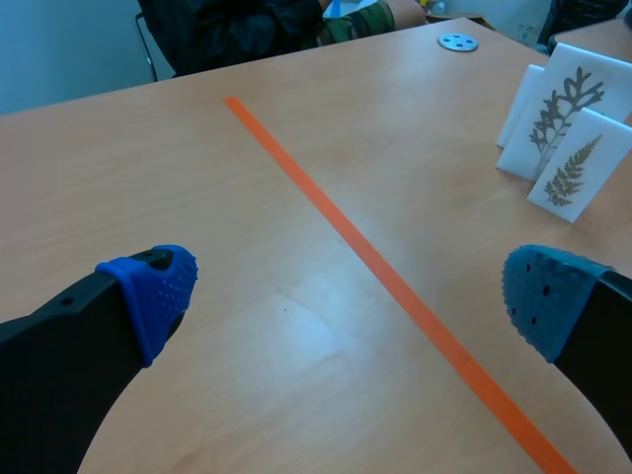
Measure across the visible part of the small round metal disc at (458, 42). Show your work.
Actual size ≈ 6.6 cm
Endpoints: (439, 39), (477, 45)
Apparent size = √((477 − 439)² + (45 − 39)²) = 38 px
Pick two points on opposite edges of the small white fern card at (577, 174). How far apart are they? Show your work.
Actual size ≈ 10.6 cm
Endpoints: (555, 213), (611, 119)
Apparent size = √((611 − 555)² + (213 − 119)²) = 109 px
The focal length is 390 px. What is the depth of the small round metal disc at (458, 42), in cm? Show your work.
Distance from the camera = focal length × actual size / apparent size = 390 × 6.6 / 38 = 67.7 cm
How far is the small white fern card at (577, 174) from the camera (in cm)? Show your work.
Distance from the camera = focal length × actual size / apparent size = 390 × 10.6 / 109 = 37.9 cm
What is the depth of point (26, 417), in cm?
6.1
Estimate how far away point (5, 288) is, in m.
0.33
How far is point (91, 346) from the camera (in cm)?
7.5
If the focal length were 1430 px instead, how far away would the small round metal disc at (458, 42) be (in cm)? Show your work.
Distance from the camera = focal length × actual size / apparent size = 1430 × 6.6 / 38 = 248.4 cm
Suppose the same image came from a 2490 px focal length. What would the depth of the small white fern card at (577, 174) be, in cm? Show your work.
Distance from the camera = focal length × actual size / apparent size = 2490 × 10.6 / 109 = 242.1 cm
